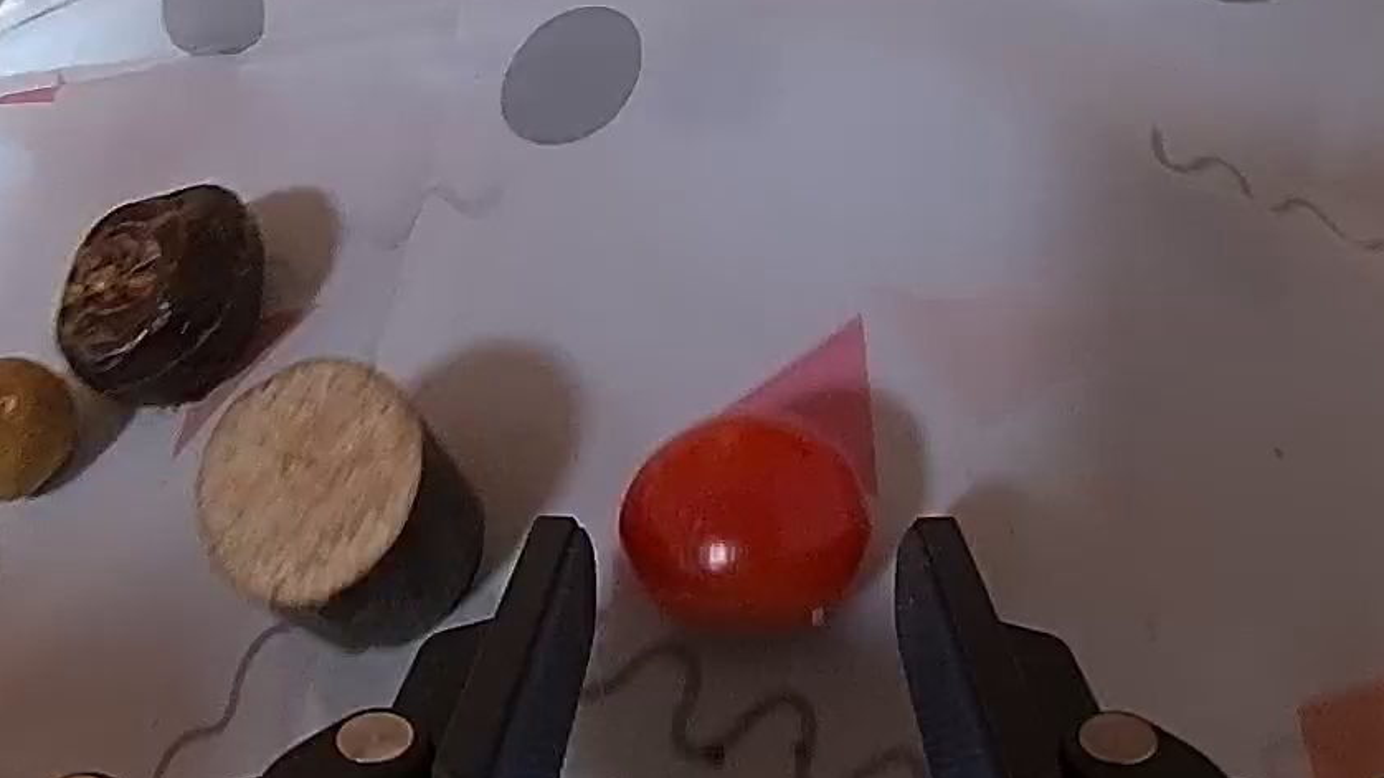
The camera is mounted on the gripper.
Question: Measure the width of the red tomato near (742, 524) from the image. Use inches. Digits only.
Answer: 1.2

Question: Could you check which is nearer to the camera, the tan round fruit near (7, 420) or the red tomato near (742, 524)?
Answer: red tomato

